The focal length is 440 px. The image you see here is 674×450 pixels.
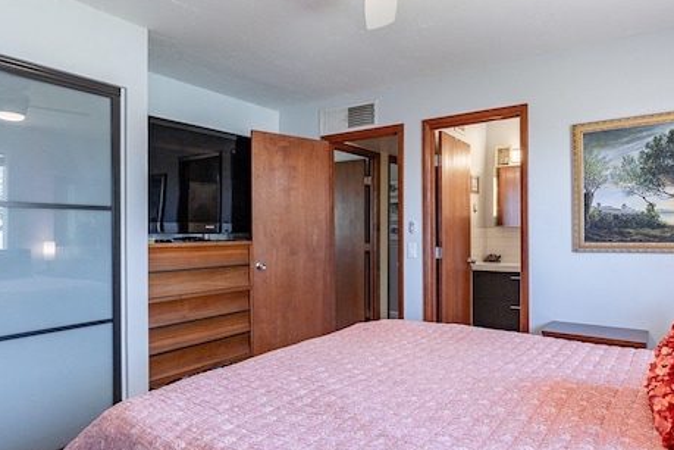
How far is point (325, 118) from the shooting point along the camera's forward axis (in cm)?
418

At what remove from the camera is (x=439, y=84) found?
11.4ft

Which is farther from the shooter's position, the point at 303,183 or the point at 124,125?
the point at 303,183

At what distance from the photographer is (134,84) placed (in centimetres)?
275

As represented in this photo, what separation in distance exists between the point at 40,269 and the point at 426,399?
2.13 metres

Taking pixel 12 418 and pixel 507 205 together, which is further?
pixel 507 205

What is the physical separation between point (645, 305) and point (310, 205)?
8.87 feet

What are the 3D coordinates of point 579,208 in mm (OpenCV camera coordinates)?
(1629, -112, 2825)

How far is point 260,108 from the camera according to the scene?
4.44 metres

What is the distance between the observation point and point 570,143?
2868mm

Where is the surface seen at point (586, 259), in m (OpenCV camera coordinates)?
(1.67, 0.23, 2.80)

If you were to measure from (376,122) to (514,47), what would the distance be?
4.30 feet

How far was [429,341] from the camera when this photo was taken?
6.57 ft

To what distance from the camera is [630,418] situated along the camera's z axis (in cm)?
110

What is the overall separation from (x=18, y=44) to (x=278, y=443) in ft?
7.79

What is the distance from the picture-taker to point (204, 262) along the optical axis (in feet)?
11.1

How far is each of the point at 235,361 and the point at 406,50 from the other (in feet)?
8.85

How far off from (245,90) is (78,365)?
8.13 ft

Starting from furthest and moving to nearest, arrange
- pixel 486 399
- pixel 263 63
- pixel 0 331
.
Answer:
pixel 263 63 → pixel 0 331 → pixel 486 399

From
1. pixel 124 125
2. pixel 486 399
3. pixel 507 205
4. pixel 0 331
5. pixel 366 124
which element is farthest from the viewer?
pixel 507 205

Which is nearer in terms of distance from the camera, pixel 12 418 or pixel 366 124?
pixel 12 418

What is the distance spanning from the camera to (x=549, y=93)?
295cm

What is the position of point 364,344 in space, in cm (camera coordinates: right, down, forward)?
(13, 53, 194)
